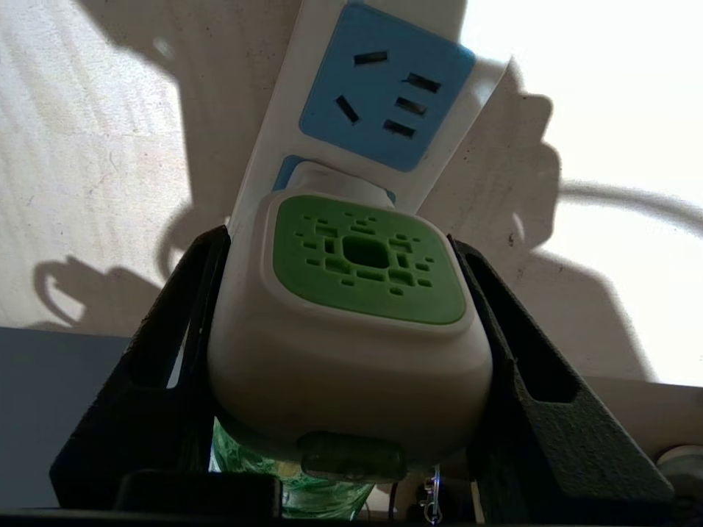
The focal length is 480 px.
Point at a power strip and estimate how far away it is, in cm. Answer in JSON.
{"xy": [395, 63], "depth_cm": 11.0}
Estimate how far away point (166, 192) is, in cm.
18.5
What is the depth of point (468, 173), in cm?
16.0
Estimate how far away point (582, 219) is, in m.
0.16
